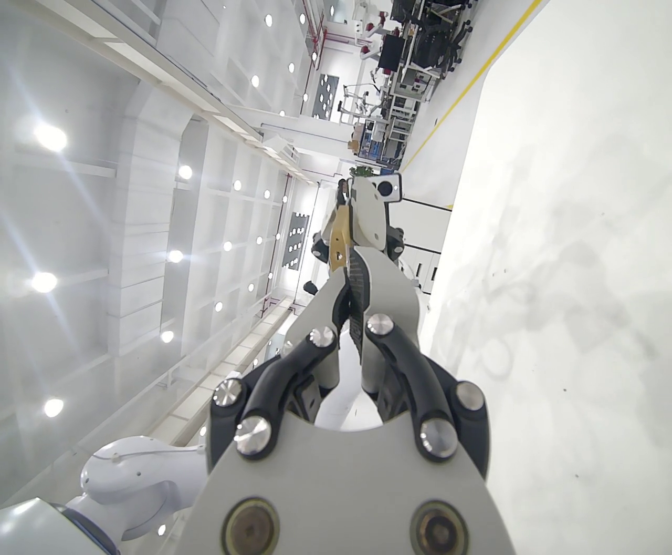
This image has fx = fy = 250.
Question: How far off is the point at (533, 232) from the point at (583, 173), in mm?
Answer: About 69 mm

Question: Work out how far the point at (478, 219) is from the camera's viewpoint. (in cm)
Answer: About 38.9 cm

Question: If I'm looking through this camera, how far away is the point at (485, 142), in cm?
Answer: About 41.7 cm

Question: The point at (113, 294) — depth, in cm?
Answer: About 309.2 cm

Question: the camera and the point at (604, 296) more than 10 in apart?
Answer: No

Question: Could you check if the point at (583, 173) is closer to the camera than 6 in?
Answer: No

